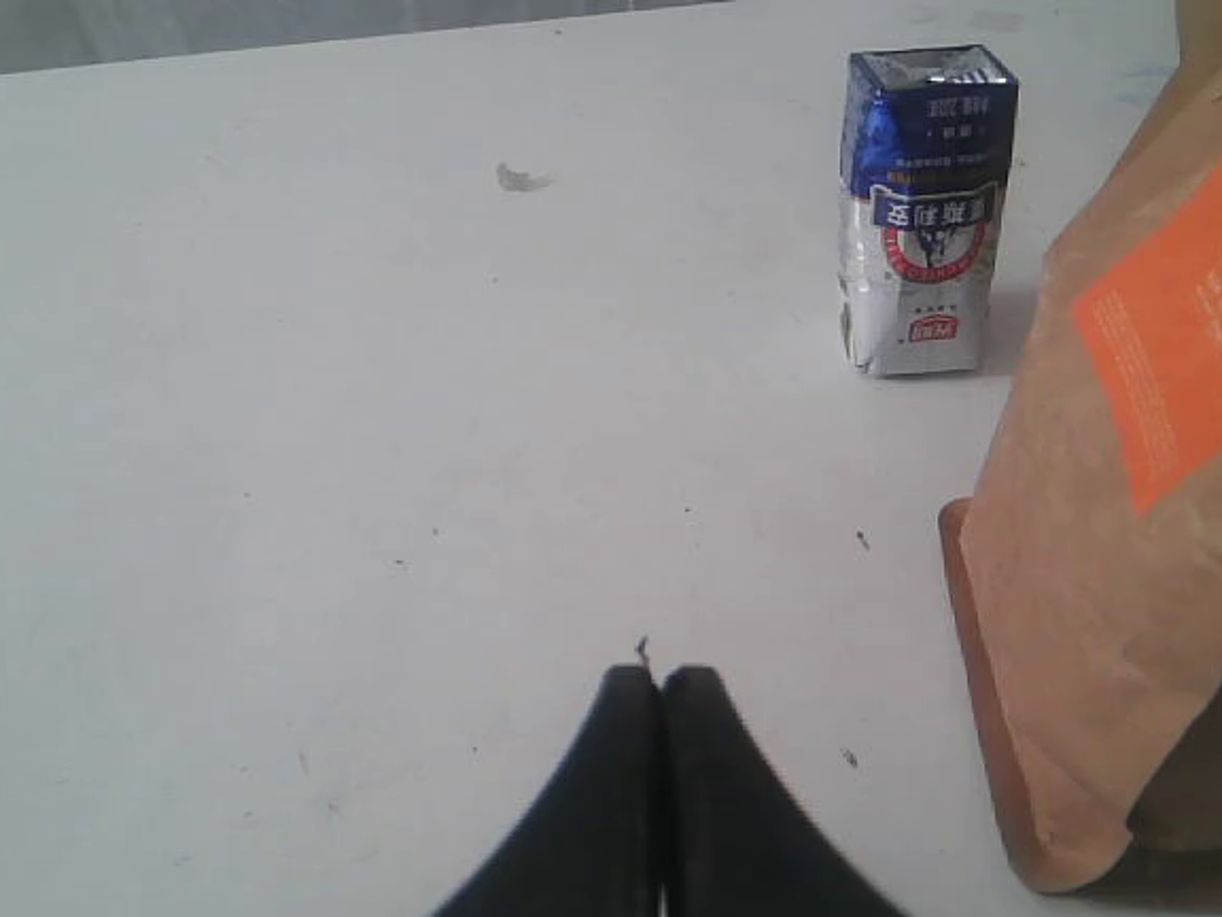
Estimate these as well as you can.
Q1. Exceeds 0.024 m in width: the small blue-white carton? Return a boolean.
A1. true

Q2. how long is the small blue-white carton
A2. 0.105 m

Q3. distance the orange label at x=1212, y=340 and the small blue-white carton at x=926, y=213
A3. 0.156 m

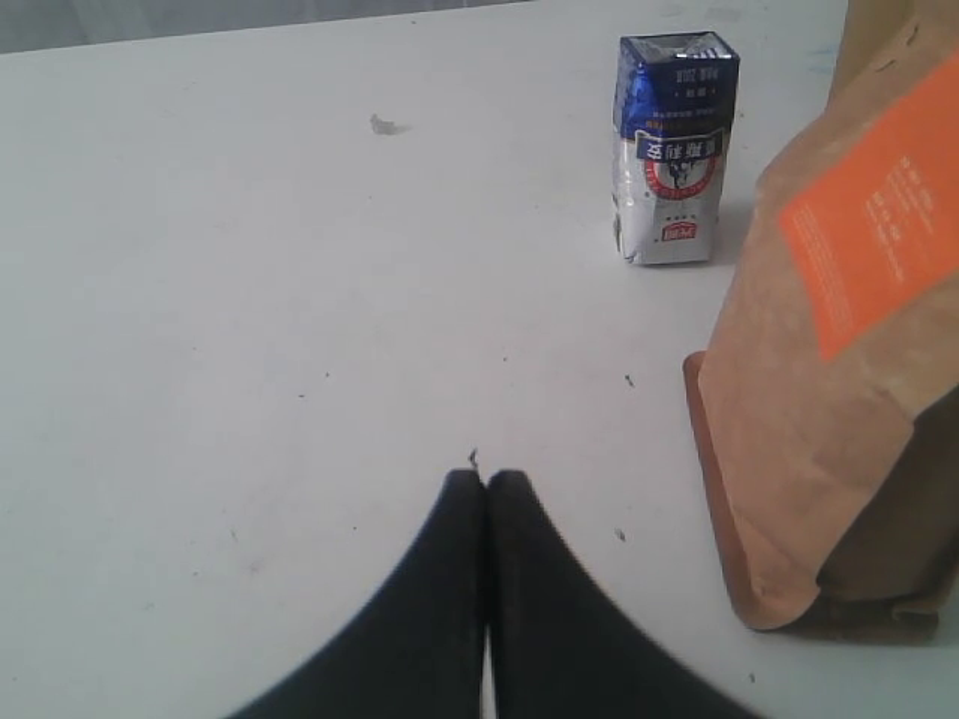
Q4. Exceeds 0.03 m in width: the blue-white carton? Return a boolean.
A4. true

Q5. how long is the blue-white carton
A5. 0.104 m

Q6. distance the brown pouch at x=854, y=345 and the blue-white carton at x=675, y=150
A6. 0.166 m

